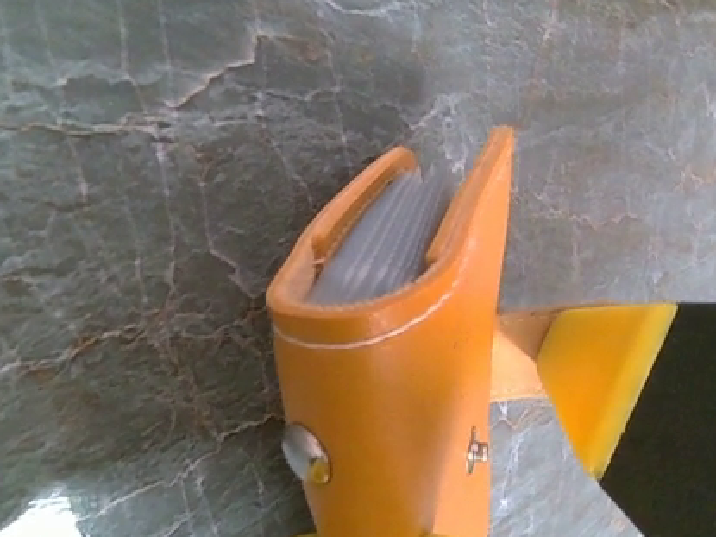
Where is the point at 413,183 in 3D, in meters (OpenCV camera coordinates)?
(0.010, -0.014, 0.119)

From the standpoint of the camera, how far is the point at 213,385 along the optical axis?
0.369ft

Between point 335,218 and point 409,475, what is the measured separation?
42 mm

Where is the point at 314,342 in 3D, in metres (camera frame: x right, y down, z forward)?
(-0.004, 0.007, 0.066)

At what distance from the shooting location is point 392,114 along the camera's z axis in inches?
5.18

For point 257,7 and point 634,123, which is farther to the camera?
point 634,123

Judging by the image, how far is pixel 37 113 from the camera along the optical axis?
87mm

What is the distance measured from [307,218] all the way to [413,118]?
0.032 metres

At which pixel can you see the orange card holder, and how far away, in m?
(389, 408), 0.069 m

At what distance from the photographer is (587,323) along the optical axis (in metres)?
0.139

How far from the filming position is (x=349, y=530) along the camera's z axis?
0.071 meters

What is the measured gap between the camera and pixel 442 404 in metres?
0.077

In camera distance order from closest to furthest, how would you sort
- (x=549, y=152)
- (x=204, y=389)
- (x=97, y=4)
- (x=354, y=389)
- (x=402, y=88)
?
1. (x=354, y=389)
2. (x=97, y=4)
3. (x=204, y=389)
4. (x=402, y=88)
5. (x=549, y=152)

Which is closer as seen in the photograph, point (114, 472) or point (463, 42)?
point (114, 472)

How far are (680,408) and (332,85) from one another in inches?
3.25

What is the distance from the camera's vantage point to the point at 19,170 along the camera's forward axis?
86mm

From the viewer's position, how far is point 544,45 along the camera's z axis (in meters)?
0.163

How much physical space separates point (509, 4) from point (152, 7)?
3.37 inches
